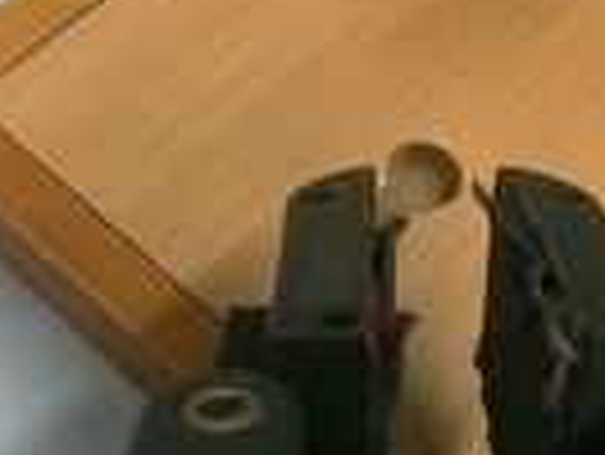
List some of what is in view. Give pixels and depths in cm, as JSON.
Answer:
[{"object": "board", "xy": [516, 20], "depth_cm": 14.4}]

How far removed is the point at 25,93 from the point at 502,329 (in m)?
0.073

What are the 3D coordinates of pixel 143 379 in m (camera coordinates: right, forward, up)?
(-0.020, 0.127, -0.019)

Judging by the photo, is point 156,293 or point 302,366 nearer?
point 302,366

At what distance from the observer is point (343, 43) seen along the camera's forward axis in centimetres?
13.9

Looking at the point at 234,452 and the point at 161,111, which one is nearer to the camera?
the point at 234,452

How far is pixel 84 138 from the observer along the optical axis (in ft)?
0.419

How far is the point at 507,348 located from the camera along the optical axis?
0.287 feet

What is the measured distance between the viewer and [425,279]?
0.115 metres

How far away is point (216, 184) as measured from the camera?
0.127 meters

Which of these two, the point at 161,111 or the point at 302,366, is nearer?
the point at 302,366

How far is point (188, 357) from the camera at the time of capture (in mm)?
115

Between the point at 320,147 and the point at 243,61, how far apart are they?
0.056 ft

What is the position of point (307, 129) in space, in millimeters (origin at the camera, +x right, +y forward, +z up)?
(1, 132, 13)

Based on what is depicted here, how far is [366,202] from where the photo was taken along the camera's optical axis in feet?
0.294

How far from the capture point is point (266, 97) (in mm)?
134

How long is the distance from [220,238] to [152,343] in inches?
0.63
